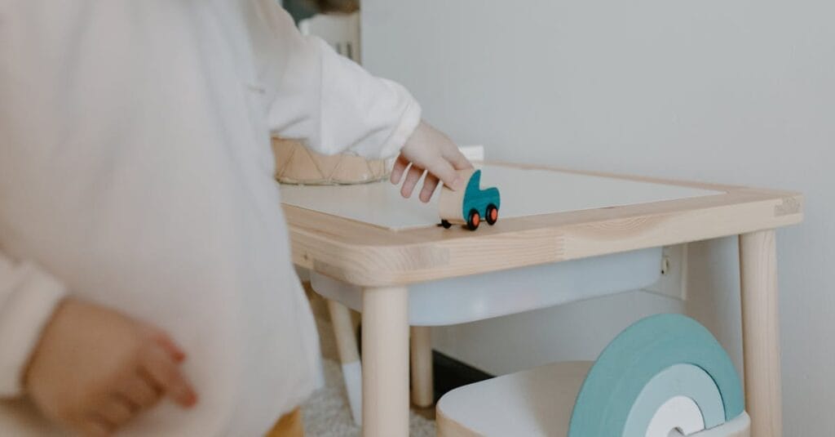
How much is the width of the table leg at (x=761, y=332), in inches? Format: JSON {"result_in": 1.7}
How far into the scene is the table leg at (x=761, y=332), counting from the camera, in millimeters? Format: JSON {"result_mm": 1525}
